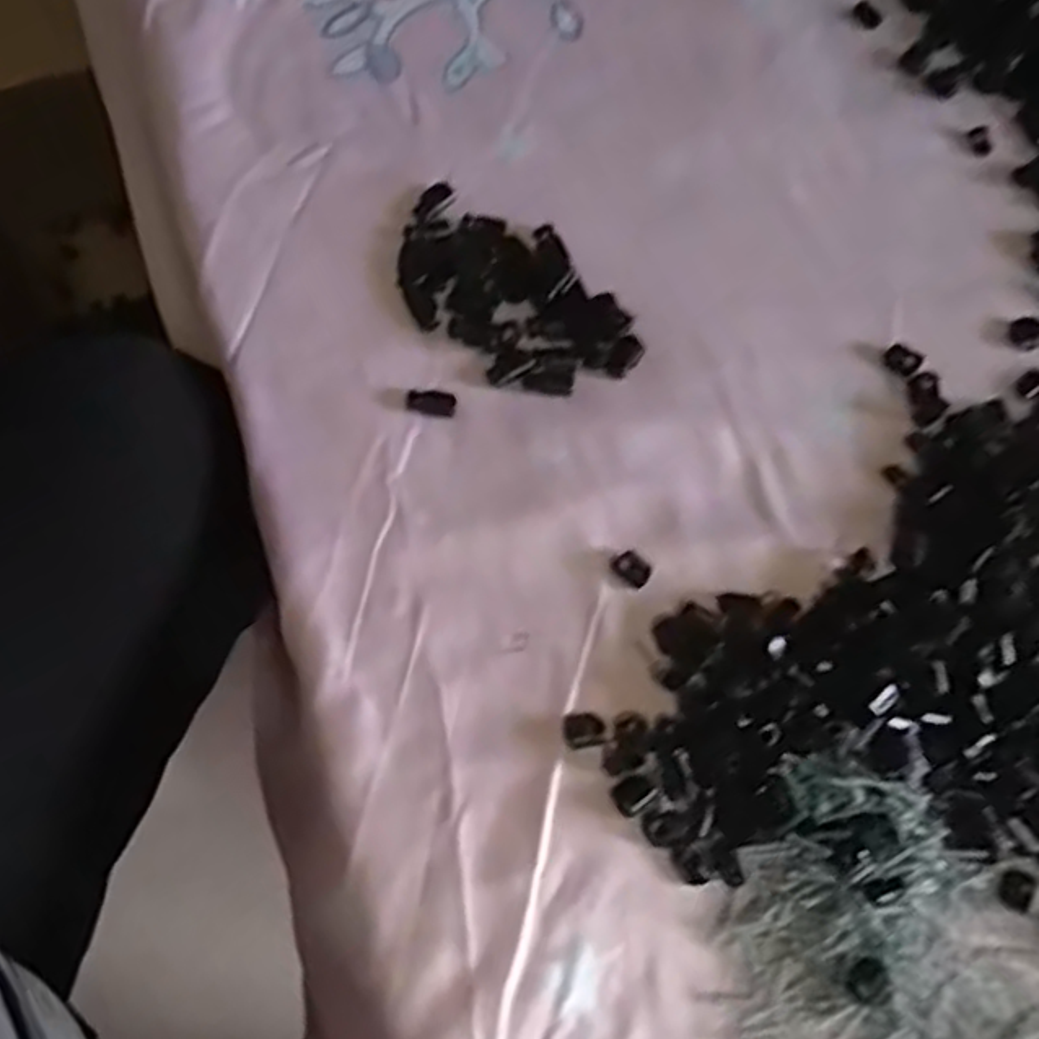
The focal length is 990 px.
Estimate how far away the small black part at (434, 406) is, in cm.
42.6
